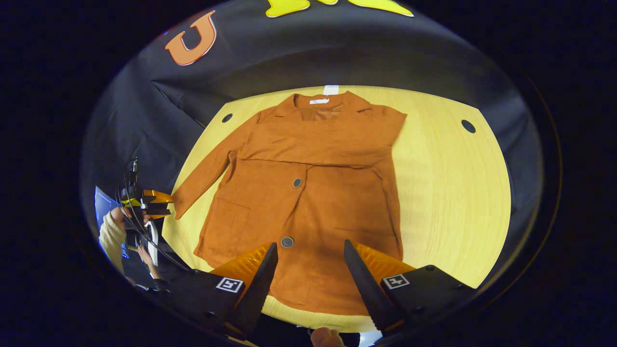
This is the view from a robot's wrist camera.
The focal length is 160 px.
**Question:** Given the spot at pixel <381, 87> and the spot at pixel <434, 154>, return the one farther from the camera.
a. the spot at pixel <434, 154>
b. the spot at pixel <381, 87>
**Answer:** b

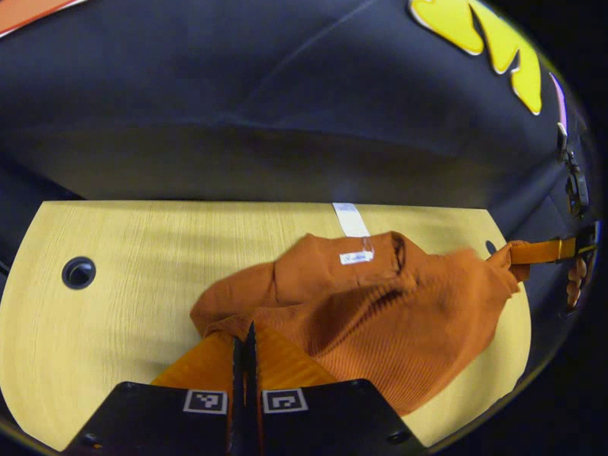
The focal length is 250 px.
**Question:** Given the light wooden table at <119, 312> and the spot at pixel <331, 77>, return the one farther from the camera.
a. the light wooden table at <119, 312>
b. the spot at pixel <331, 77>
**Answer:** a

